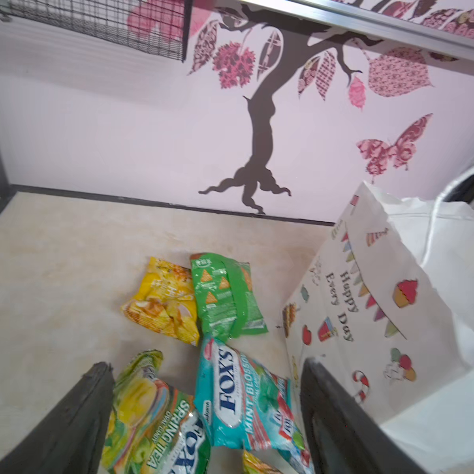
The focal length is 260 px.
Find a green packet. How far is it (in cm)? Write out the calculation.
Location: (229, 313)
Edge pixels: (196, 300), (252, 288)
Span in the image = √((252 - 196)² + (300 - 288)²) = 57 px
Real span ≈ 9.3 cm
Depth = focal length × real span / span in the image = 260 × 9.3 / 57 = 42.4 cm
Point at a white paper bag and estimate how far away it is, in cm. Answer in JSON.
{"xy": [432, 339], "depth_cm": 19.9}
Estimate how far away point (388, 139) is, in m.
0.67
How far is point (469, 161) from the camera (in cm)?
72.5
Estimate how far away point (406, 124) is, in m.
0.64
